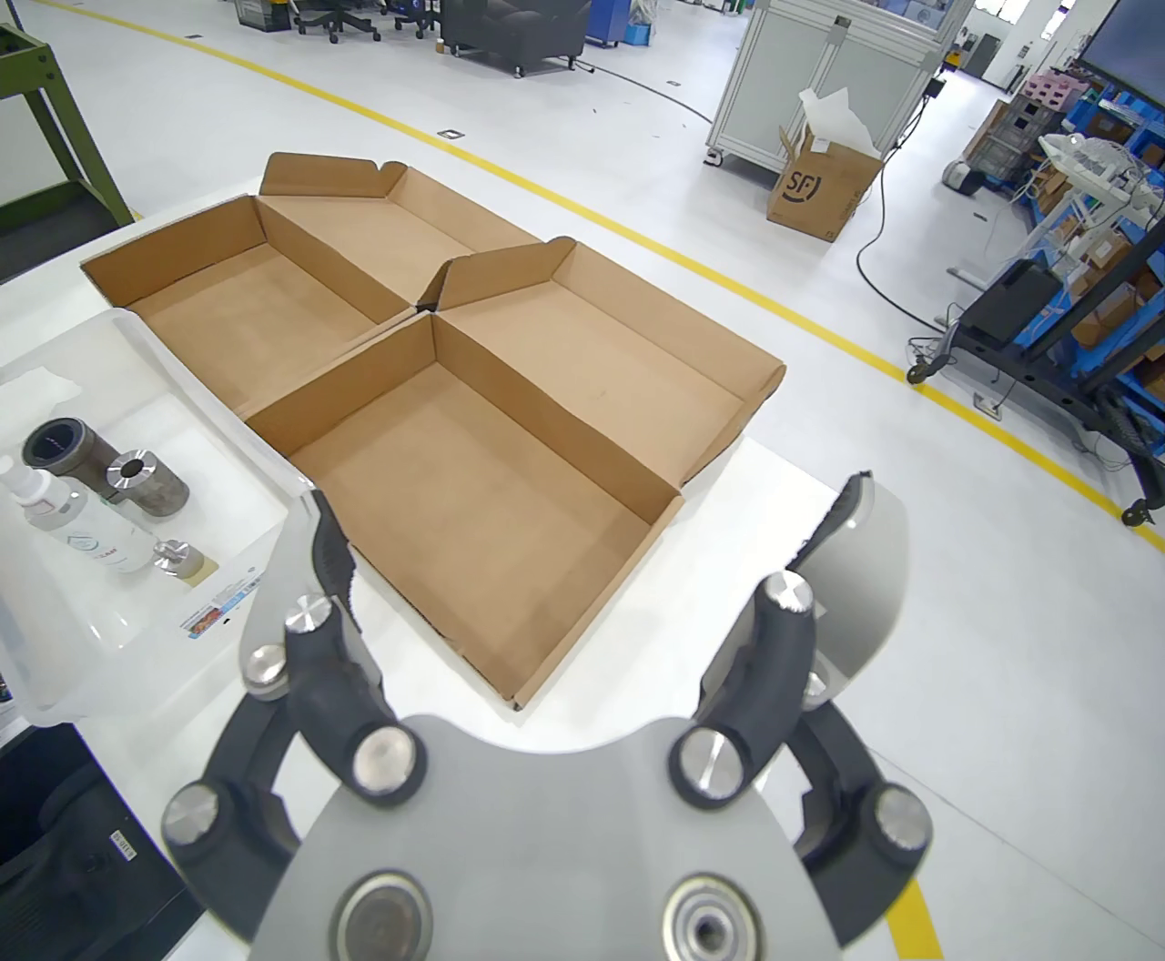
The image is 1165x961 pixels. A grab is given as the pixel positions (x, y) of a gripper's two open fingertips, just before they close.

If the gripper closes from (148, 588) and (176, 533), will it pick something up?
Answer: No

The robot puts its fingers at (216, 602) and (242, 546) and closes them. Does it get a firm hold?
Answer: No

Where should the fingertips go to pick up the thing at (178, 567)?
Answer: [[167, 590], [212, 541]]

